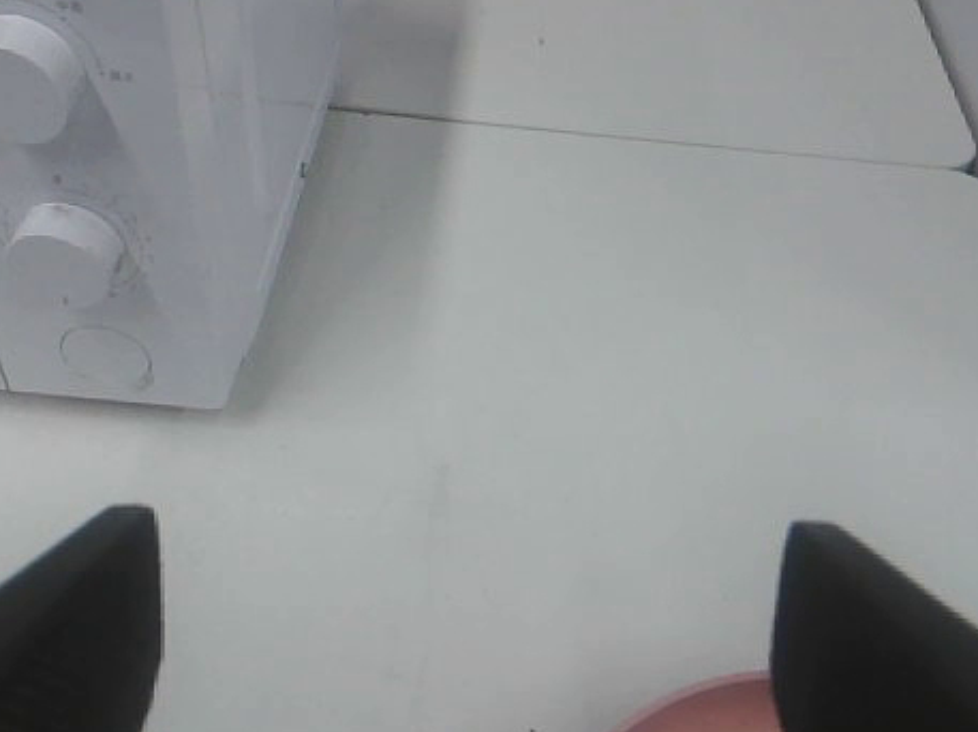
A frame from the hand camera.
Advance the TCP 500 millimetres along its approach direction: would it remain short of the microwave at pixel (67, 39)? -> No.
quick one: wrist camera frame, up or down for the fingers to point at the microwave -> up
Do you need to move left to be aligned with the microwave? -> Yes.
